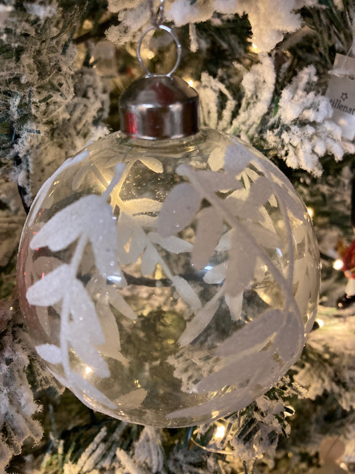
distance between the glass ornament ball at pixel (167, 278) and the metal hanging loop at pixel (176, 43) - 6.5 cm
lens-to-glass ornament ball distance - 19.7 cm
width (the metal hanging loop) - 1.2 cm
